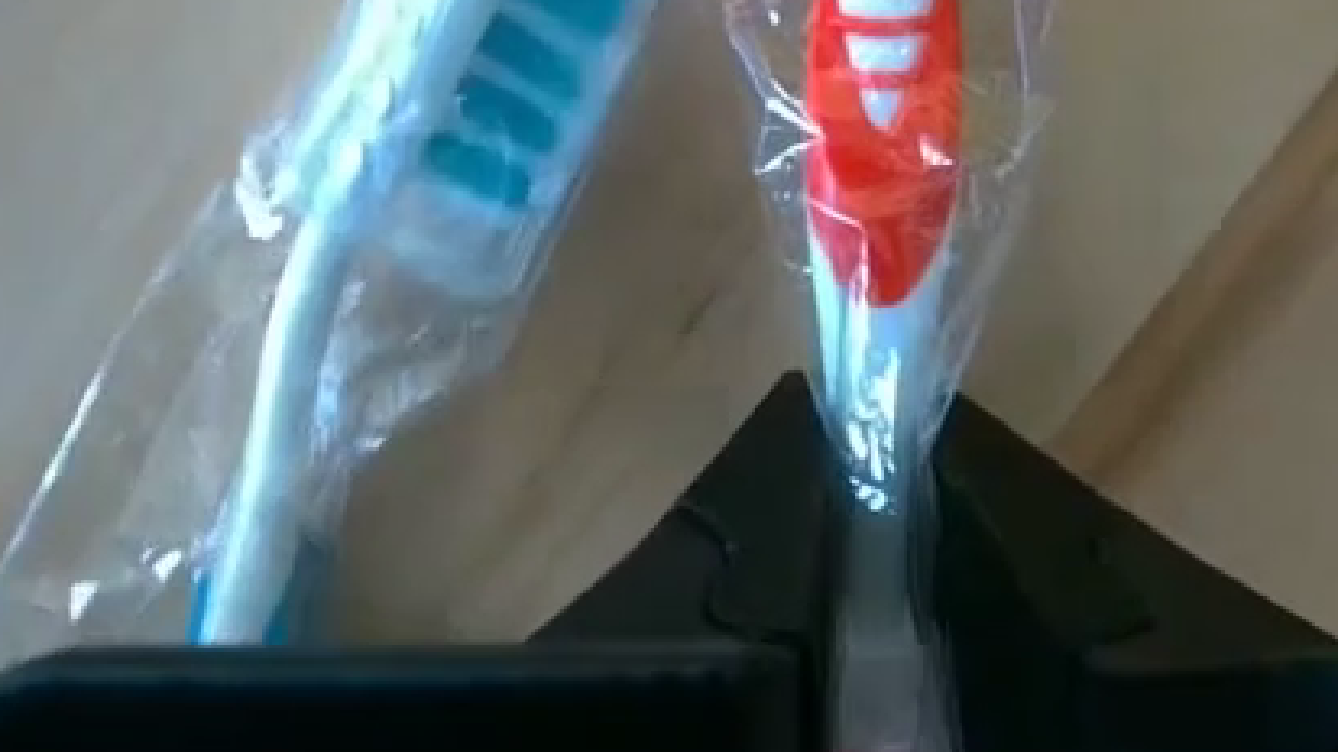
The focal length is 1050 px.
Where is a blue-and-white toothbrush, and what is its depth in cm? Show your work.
Pixel: (435, 150)
Opposite edges: (274, 176), (496, 303)
Span in pixels = √((496 - 274)² + (303 - 176)²) = 256 px
True span ≈ 2.3 cm
Depth = focal length × true span / span in pixels = 1050 × 2.3 / 256 = 9.4 cm
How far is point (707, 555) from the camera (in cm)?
6.8
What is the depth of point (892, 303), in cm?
8.4
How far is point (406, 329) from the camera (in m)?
0.10
